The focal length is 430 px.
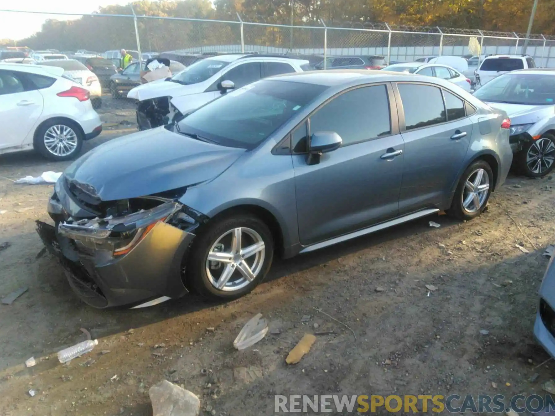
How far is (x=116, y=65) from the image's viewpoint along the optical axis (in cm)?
2393

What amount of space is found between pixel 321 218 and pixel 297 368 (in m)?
1.33

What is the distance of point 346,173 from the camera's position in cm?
371

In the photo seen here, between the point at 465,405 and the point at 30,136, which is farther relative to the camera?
the point at 30,136

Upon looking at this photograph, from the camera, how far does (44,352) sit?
9.57 ft

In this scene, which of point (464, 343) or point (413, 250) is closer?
point (464, 343)

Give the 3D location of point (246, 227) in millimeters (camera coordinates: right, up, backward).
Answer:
(-234, -150, -3299)

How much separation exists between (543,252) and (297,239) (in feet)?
8.54

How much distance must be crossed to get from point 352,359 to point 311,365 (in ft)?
0.93

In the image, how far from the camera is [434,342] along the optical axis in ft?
9.92

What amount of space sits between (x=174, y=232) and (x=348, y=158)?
1638mm

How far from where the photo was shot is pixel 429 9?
40.6 meters

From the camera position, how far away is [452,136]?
175 inches

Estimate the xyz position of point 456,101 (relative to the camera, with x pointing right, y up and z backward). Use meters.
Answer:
(1.95, 1.16, -4.66)

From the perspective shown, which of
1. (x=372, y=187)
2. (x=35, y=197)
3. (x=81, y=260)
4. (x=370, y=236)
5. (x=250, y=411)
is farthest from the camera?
(x=35, y=197)

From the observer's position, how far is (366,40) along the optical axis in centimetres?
1906

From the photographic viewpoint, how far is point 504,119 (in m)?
5.09

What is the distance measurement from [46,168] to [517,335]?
23.1ft

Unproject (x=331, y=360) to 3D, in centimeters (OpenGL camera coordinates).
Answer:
(36, -101, -286)

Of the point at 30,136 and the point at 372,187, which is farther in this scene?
the point at 30,136

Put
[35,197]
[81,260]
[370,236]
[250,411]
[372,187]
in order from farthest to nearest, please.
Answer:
1. [35,197]
2. [370,236]
3. [372,187]
4. [81,260]
5. [250,411]

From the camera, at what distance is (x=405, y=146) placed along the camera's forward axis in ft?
13.4

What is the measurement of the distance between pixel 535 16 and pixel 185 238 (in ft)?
153
